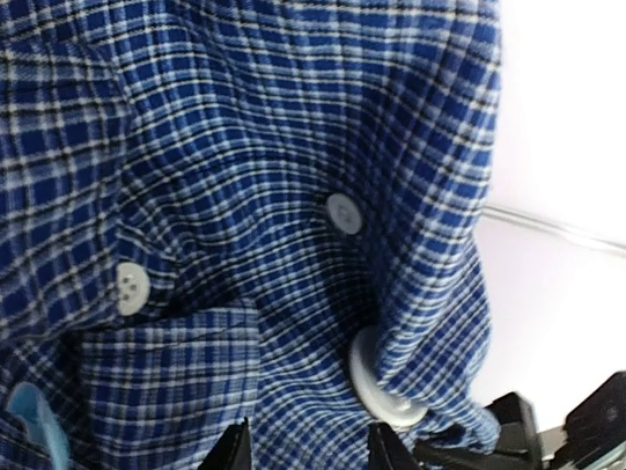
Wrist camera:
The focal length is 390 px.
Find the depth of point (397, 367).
12.2 cm

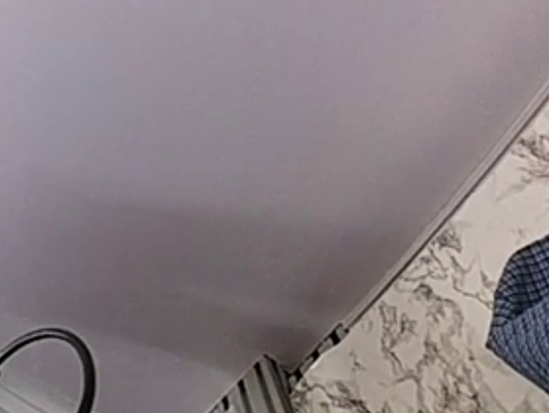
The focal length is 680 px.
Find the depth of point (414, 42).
65.0 cm

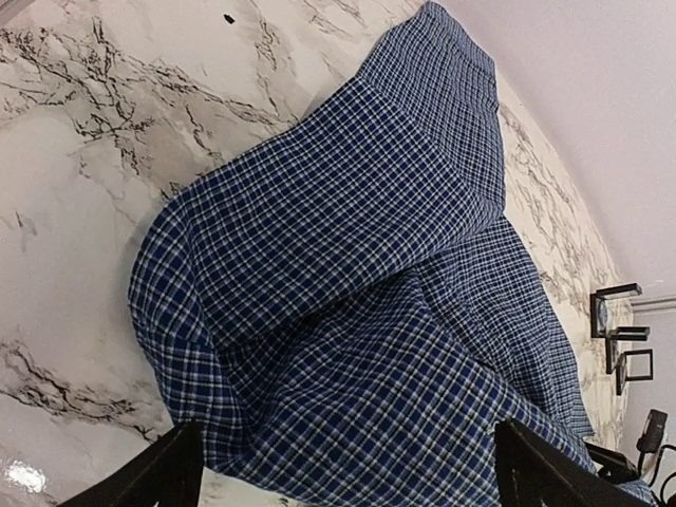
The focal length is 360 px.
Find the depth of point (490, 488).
12.5 cm

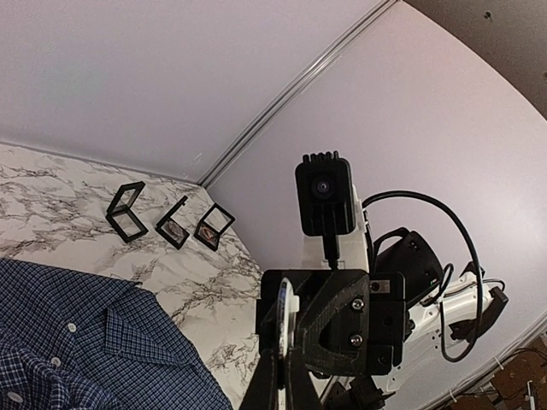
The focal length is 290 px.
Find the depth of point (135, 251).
49.2 cm

